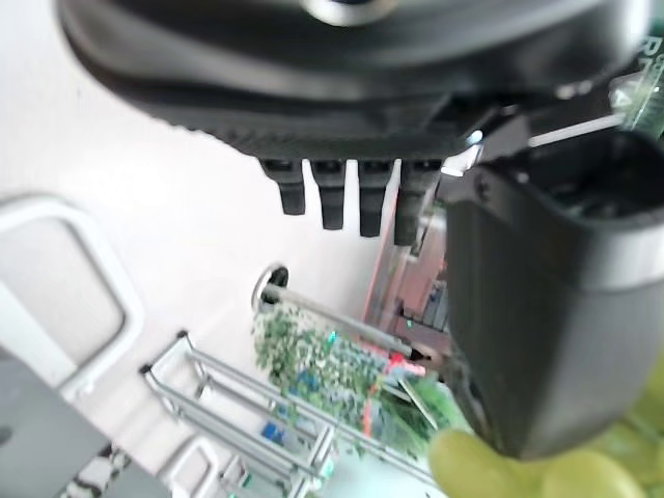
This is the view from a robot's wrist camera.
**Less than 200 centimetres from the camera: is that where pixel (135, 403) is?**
Yes

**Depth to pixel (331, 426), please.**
103.9 centimetres

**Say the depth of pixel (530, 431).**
8.7 centimetres

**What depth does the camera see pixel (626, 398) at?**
8.6 centimetres

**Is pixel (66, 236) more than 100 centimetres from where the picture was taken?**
No

